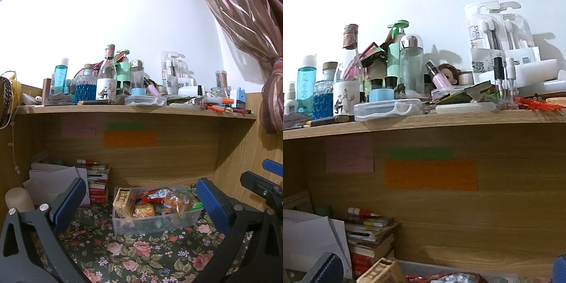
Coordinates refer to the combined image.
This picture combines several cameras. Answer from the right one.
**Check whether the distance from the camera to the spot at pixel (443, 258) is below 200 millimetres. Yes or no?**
no

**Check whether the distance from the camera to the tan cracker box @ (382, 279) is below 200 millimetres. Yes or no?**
no

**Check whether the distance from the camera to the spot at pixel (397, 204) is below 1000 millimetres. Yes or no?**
yes

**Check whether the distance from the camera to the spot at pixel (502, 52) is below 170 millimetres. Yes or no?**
no

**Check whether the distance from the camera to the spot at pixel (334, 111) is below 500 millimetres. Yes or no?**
yes

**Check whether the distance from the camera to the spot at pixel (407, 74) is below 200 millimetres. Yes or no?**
no

